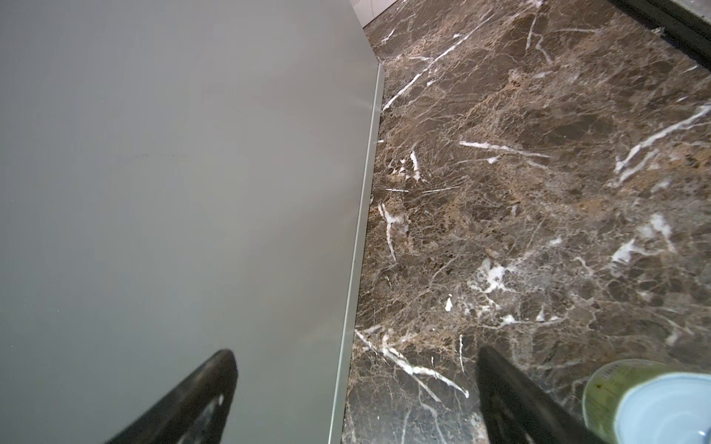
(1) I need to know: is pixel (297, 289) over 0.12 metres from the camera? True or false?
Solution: True
